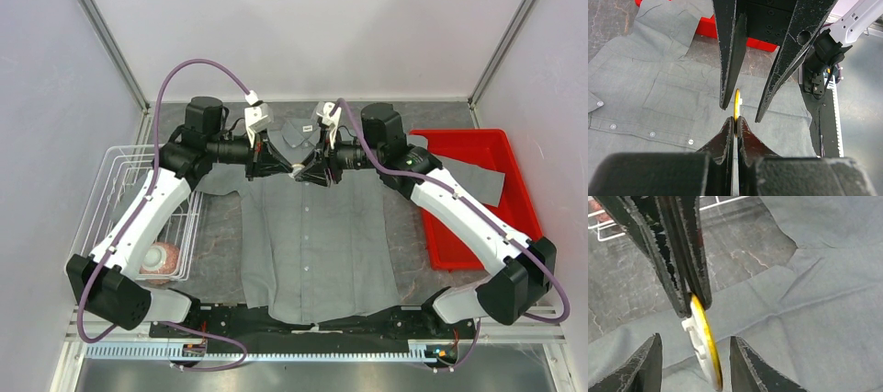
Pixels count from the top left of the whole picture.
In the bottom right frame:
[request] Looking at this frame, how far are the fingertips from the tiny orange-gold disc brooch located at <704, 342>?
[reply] The gap between the jaw tips and the tiny orange-gold disc brooch located at <704, 342> is about 0.014 m.
